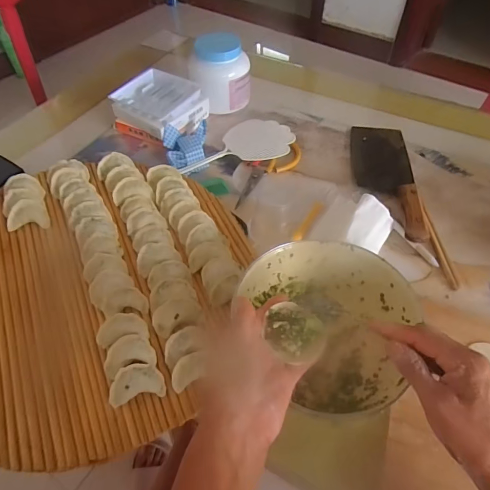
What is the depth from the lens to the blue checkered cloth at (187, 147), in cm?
67.1
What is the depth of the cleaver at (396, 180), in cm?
64.8
